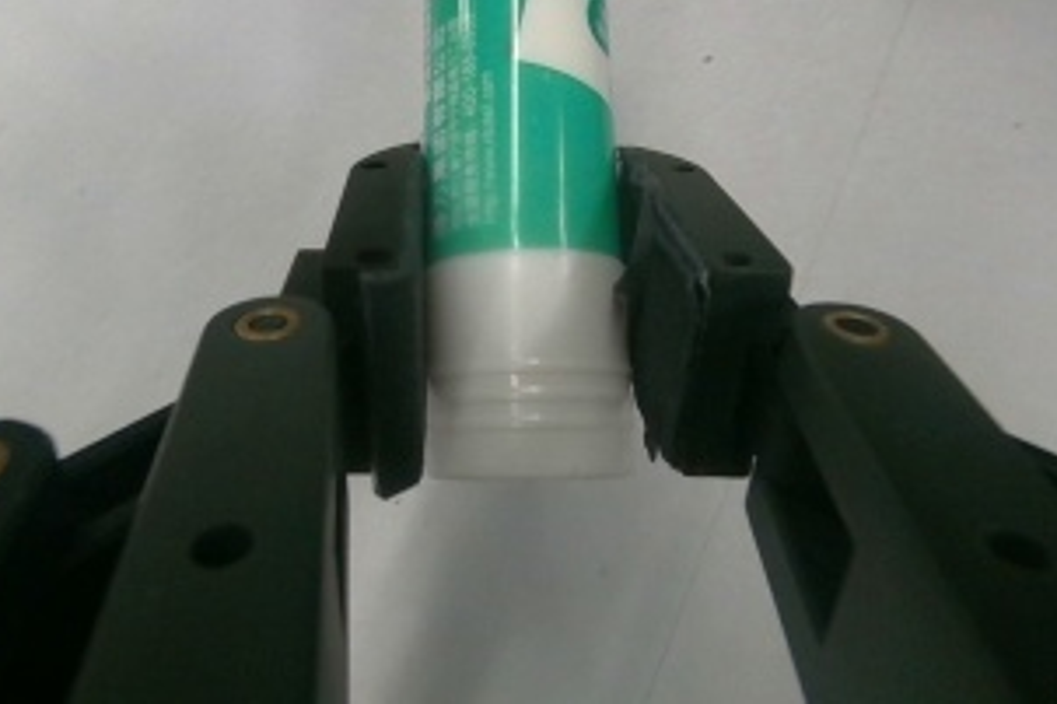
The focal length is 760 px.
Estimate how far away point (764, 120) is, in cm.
18.0
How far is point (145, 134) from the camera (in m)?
0.176
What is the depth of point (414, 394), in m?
0.073
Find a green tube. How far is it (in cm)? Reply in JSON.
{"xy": [512, 75], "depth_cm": 8.3}
